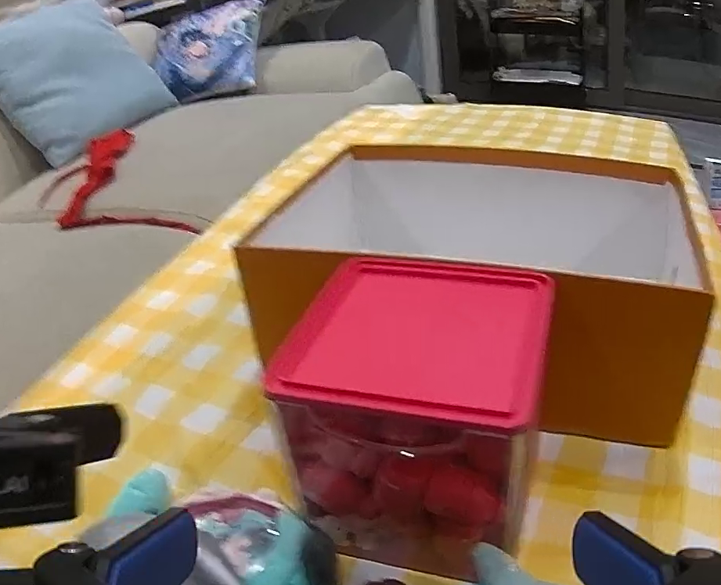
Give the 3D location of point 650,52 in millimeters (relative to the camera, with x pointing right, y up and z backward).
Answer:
(1346, 1196, -2398)

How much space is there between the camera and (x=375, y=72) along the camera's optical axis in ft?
4.926

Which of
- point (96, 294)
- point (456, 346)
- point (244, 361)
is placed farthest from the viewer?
point (96, 294)

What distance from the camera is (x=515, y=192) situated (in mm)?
496

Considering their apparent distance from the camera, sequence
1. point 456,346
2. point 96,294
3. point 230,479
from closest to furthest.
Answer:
point 456,346 < point 230,479 < point 96,294

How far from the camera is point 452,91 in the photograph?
2.727 m

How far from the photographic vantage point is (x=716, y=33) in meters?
2.214

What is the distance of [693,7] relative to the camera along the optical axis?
2191mm

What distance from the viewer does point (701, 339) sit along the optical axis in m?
0.283

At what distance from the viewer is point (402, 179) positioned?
0.529 metres

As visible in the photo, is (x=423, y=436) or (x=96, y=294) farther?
(x=96, y=294)

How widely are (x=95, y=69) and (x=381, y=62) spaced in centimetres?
75.6

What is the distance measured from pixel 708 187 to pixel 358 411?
117.9 centimetres

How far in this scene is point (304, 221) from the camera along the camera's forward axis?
18.25 inches

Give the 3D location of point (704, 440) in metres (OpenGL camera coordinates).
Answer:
(0.224, -0.090, -0.326)

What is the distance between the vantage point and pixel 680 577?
3.01 inches

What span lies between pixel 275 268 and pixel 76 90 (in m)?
1.063

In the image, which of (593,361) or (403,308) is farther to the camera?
(593,361)

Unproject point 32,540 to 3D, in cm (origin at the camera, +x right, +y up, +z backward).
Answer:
(-21.8, -15.3, -31.5)

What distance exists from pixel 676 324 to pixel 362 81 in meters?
1.287

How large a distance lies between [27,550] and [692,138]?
258.0 centimetres

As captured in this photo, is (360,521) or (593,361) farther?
(593,361)

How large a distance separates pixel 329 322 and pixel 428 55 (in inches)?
102.72
